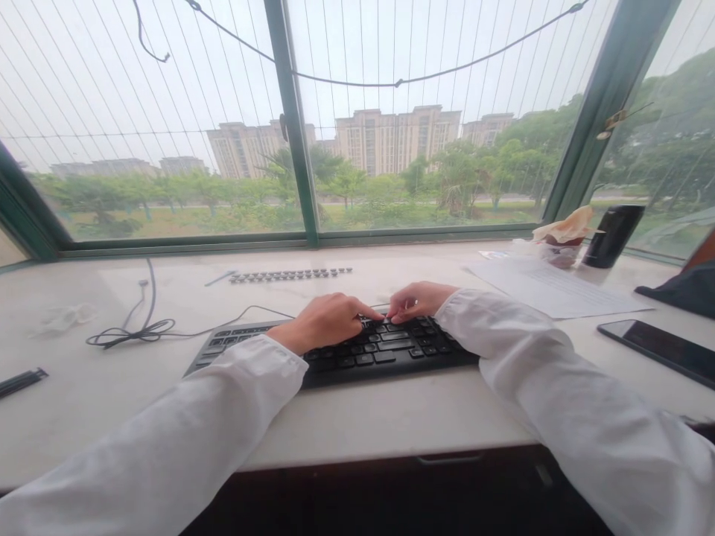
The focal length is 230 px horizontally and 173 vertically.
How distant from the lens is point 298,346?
264 mm

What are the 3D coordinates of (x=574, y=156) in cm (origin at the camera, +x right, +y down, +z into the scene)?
(73.5, -49.7, 76.0)

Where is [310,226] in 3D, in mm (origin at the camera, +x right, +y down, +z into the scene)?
(-164, -191, 805)

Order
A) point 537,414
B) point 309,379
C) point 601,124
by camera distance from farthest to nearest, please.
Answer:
point 601,124 → point 309,379 → point 537,414

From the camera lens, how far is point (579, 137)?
72.1 cm

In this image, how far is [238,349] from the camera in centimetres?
24.0

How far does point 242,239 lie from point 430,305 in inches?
67.49

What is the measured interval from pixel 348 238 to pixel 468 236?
0.488 metres

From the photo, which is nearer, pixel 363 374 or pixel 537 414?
pixel 537 414

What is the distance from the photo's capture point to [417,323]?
1.183 ft

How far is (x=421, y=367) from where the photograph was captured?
0.287 meters

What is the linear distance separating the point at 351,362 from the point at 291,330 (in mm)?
95

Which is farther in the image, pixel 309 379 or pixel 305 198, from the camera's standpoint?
pixel 305 198

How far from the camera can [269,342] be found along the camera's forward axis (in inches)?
9.96

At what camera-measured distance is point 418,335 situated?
1.102 feet

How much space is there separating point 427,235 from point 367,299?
0.568 metres

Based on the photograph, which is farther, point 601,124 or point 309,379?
point 601,124

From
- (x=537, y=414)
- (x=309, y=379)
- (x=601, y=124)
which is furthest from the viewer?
(x=601, y=124)

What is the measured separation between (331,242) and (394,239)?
0.809ft

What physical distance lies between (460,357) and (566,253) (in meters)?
0.543

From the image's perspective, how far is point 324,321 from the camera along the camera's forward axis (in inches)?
11.15

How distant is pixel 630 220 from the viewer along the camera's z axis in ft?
1.749

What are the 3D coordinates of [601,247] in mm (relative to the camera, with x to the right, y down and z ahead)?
(636, -70, 586)
